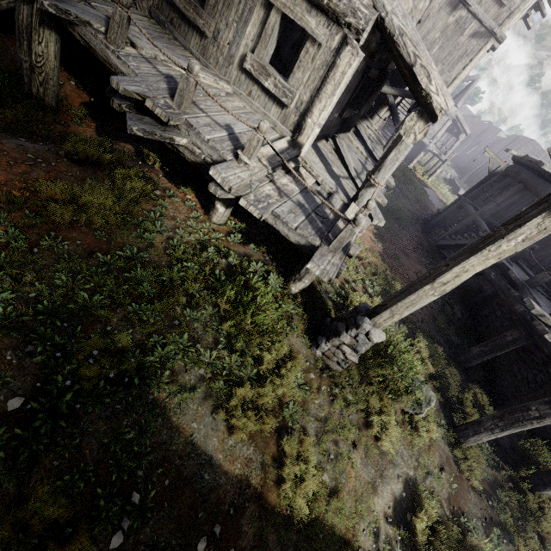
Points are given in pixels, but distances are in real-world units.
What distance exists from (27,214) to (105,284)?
142cm

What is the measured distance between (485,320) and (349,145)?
28.9 feet

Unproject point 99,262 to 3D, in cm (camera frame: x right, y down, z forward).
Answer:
(-244, -18, 381)

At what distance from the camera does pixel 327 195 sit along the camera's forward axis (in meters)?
6.64

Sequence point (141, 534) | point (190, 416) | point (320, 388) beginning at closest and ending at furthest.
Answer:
point (141, 534) → point (190, 416) → point (320, 388)

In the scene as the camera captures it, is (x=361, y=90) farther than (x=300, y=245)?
Yes

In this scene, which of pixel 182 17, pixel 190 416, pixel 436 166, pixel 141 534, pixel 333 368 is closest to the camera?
pixel 141 534

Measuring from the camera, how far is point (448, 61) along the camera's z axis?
13.1 metres

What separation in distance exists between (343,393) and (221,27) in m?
8.08

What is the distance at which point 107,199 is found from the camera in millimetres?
4551

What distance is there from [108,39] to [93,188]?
274cm

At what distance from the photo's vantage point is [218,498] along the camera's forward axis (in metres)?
3.20

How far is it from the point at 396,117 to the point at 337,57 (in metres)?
11.7

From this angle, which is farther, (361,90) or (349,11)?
(361,90)

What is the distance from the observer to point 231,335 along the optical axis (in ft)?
14.1

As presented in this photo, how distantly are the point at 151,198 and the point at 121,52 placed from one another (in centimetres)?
250

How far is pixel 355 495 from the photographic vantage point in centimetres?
445

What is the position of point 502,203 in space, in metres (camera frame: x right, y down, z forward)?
(9.71, -3.08, 11.80)

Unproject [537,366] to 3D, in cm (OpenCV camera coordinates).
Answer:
(810, 280, 851)

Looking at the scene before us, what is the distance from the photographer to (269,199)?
16.8 ft

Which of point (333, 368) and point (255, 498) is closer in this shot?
point (255, 498)

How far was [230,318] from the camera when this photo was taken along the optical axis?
14.8ft

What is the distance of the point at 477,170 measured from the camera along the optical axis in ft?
151
